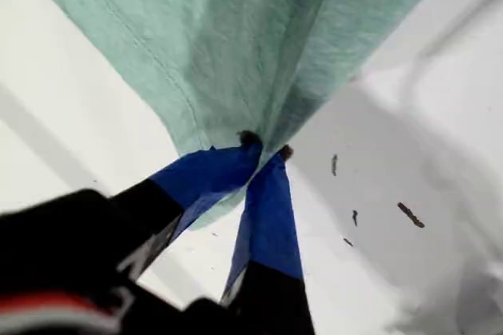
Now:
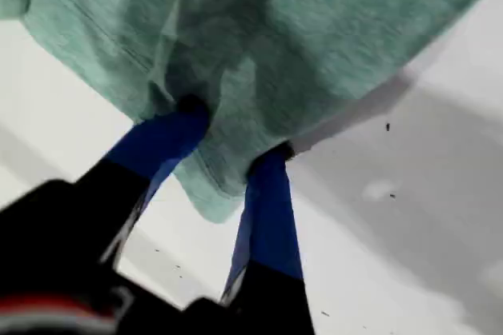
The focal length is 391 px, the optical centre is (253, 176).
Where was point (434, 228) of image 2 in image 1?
[313, 165]
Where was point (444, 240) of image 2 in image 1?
[320, 176]
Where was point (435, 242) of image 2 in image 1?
[315, 178]
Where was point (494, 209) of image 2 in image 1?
[347, 149]
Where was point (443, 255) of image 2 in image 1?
[322, 190]
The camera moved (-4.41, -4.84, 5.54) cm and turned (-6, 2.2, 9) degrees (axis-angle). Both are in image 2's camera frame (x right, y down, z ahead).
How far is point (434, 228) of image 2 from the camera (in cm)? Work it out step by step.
In image 1: (313, 165)
Lens distortion: small
Without the rotation = (313, 165) rotated by (6, -2.2, -9) degrees = (293, 116)
Disparity in x = 293 - 434 = -141 px
Pixels from centre = 293 - 253 = 40 px
Depth = (focal length * move right - pixels from centre * move ahead) / disparity = (391 * (-4.41) - 40 * 5.54) / (-141) = (-1724.31 - 221.6) / (-141) = -1945.91 / (-141) = 13.8 cm
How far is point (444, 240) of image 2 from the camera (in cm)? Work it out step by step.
In image 1: (320, 176)
Lens distortion: small
Without the rotation = (320, 176) rotated by (6, -2.2, -9) degrees = (301, 126)
Disparity in x = 301 - 444 = -143 px
Pixels from centre = 301 - 253 = 48 px
Depth = (focal length * move right - pixels from centre * move ahead) / disparity = (391 * (-4.41) - 48 * 5.54) / (-143) = (-1724.31 - 265.92) / (-143) = -1990.23 / (-143) = 13.9 cm
